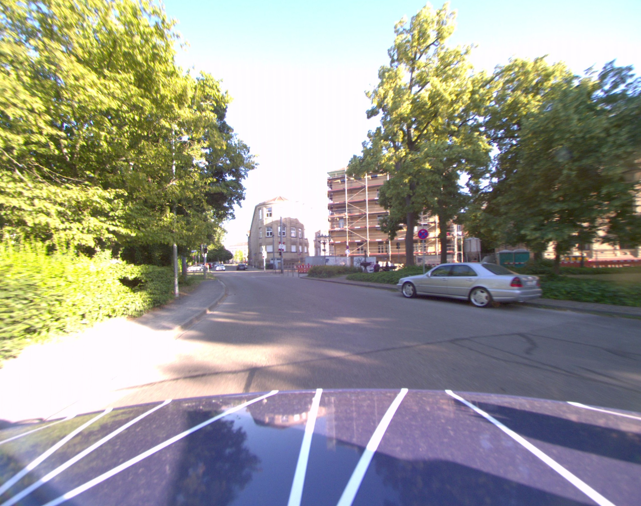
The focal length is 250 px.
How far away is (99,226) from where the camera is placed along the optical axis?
7407 millimetres

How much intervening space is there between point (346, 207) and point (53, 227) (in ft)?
118

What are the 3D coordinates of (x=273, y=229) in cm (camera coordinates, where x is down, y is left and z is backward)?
(-551, 1107, -5969)

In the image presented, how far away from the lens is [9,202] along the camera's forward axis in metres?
5.86

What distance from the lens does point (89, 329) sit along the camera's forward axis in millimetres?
5612

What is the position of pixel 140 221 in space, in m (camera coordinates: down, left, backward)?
(-0.94, 5.51, -7.71)

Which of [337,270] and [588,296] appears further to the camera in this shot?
[337,270]

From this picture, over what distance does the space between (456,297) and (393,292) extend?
4.77m

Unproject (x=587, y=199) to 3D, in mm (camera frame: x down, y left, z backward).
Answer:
(-1701, -8516, -8136)

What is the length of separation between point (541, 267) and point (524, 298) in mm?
14513

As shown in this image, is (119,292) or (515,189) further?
(515,189)

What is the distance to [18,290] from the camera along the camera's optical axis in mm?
4108

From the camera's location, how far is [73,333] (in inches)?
197

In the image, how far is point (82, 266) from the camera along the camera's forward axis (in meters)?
5.99

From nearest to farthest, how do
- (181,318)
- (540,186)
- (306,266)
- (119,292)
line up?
(119,292), (181,318), (540,186), (306,266)

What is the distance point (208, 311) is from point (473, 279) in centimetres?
883

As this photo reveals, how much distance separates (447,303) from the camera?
30.8ft

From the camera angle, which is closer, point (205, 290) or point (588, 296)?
point (588, 296)

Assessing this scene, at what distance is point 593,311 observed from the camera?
7.17 metres

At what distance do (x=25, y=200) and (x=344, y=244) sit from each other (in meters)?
35.8

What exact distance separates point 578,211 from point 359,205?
3171 cm

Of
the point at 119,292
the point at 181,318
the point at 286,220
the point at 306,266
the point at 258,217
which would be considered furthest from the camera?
the point at 258,217

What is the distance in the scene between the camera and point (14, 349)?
4.06 meters
